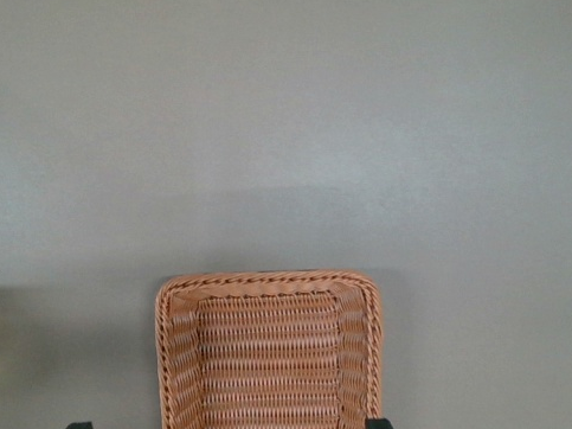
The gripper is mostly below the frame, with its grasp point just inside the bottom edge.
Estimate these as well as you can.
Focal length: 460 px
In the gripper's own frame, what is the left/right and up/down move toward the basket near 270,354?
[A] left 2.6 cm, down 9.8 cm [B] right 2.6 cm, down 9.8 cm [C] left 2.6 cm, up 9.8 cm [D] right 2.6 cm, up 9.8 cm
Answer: B
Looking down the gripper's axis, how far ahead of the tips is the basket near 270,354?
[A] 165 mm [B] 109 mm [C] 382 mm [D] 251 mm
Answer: C
